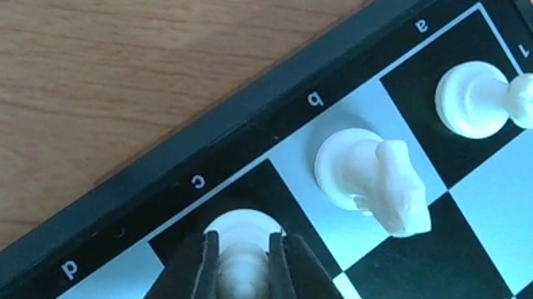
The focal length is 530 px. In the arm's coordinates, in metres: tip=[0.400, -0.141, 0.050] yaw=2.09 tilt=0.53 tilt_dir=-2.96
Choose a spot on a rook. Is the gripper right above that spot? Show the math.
Rook: at (486, 97)
Where the gripper would land: (245, 267)
Gap right in the picture ~ 0.054 m
Gap up in the picture ~ 0.032 m
Picture right, in the arm's axes = (cos(yaw), sin(yaw)) = (cos(2.09), sin(2.09)) = (-0.496, 0.868)
Picture up, in the arm's axes = (-sin(yaw), cos(yaw)) = (-0.868, -0.496)
Move = gap right * picture right + gap up * picture up = 0.054 * (-0.496, 0.868) + 0.032 * (-0.868, -0.496) = (-0.055, 0.031) m
Target = tip + move = (0.400, -0.141) + (-0.055, 0.031) = (0.345, -0.110) m
Distance to move = sqrt((-0.055)**2 + 0.031**2) = 0.063 m
Lined up (within 0.02 m)? 0.063 >= 0.02, so no
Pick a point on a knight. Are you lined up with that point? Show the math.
Knight: at (375, 177)
Where the gripper would land: (245, 267)
Gap right in the picture ~ 0.024 m
Gap up in the picture ~ 0.016 m
Picture right, in the arm's axes = (cos(yaw), sin(yaw)) = (cos(2.09), sin(2.09)) = (-0.496, 0.868)
Picture up, in the arm's axes = (-sin(yaw), cos(yaw)) = (-0.868, -0.496)
Move = gap right * picture right + gap up * picture up = 0.024 * (-0.496, 0.868) + 0.016 * (-0.868, -0.496) = (-0.026, 0.013) m
Target = tip + move = (0.400, -0.141) + (-0.026, 0.013) = (0.374, -0.128) m
Distance to move = sqrt((-0.026)**2 + 0.013**2) = 0.029 m
Lined up (within 0.02 m)? 0.029 >= 0.02, so no
